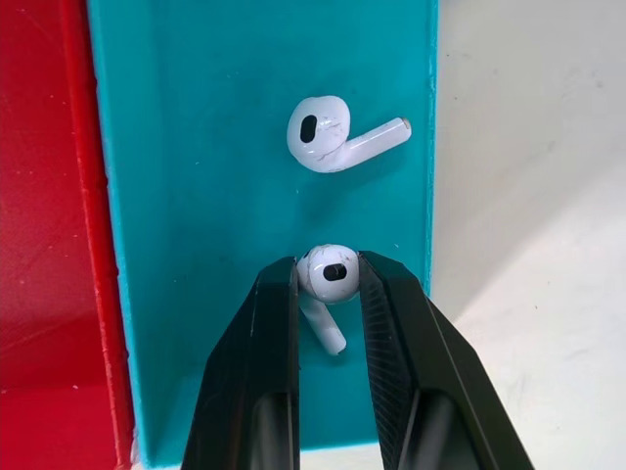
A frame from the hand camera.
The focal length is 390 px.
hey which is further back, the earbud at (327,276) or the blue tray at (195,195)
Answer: The blue tray
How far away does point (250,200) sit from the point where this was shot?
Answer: 4.7 inches
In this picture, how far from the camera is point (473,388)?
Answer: 2.4 inches
